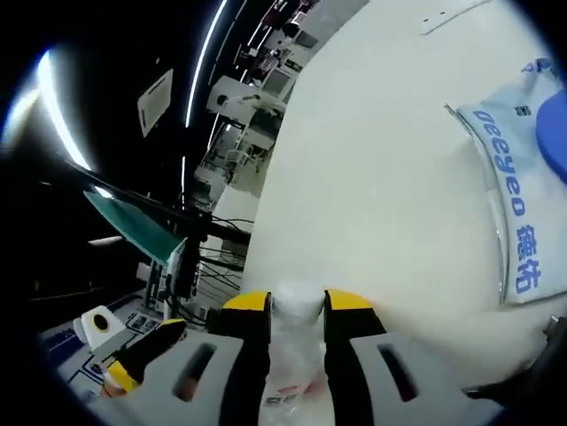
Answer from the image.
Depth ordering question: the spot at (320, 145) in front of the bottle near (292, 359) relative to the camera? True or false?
False
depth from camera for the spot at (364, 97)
19.9 cm from the camera.
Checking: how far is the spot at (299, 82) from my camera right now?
Looks like 62.6 cm.
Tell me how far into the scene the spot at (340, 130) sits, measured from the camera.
It's roughly 22.7 cm from the lens.
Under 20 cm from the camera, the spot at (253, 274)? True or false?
False
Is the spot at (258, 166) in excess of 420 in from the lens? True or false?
False
